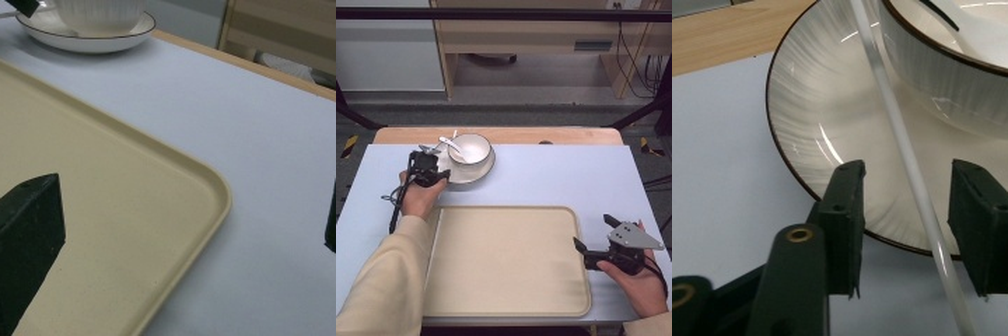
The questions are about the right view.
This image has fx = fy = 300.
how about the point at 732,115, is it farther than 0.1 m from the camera yes
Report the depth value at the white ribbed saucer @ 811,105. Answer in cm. The white ribbed saucer @ 811,105 is at a depth of 15.9 cm.
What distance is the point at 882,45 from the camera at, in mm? The point at 882,45 has a depth from the camera of 181 mm.
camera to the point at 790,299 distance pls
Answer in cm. The z-distance from the camera to the point at 790,299 is 5.4 cm.
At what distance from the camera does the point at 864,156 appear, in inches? The z-distance from the camera to the point at 864,156 is 5.9 in.
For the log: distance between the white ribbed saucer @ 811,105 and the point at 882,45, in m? Measured in 3D, the distance from the white ribbed saucer @ 811,105 to the point at 882,45 is 0.062 m.
